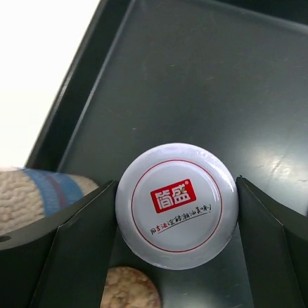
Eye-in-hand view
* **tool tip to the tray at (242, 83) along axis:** 11.6 cm
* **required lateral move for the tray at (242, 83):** right
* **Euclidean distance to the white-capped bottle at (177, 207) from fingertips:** 2.1 cm
